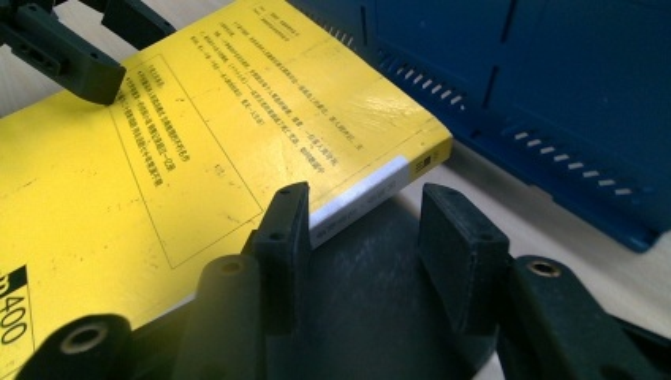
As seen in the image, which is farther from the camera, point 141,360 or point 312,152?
point 312,152

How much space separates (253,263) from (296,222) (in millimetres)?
16

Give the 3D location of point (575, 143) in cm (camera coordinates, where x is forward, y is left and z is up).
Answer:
(13.9, -9.8, 1.9)

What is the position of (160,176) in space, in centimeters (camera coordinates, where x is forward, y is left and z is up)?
(11.5, 5.9, 0.4)

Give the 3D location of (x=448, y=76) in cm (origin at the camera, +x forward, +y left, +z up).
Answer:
(17.0, -5.6, 5.6)

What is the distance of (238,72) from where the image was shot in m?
0.16

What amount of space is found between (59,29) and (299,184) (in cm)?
13.1

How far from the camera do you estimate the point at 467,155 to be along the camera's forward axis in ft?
0.59

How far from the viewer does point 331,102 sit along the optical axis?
0.12m

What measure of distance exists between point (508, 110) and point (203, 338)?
0.15 meters

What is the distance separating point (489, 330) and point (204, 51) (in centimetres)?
16.9

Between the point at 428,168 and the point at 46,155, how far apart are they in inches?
5.88

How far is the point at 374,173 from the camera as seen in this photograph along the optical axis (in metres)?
0.10

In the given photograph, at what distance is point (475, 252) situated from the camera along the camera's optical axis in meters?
0.07

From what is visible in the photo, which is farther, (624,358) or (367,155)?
(367,155)

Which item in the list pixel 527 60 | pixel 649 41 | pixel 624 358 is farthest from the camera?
pixel 527 60

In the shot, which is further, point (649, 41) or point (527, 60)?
point (527, 60)

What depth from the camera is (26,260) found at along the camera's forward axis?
100mm

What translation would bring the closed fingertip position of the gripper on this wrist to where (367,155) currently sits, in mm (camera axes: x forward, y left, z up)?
(-9, -1, 17)

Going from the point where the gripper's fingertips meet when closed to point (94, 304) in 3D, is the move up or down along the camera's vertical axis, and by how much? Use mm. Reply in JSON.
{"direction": "down", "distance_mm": 24}

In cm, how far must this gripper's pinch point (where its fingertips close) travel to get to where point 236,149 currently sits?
4.7

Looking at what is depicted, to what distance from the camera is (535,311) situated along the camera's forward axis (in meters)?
0.06

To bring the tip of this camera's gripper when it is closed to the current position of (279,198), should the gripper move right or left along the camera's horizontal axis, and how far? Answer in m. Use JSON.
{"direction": "left", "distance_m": 0.023}

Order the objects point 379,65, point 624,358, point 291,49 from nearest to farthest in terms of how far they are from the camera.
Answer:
1. point 624,358
2. point 291,49
3. point 379,65

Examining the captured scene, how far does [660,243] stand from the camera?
0.14 metres

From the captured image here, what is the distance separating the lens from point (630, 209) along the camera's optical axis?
0.14 metres

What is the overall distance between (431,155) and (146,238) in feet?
0.29
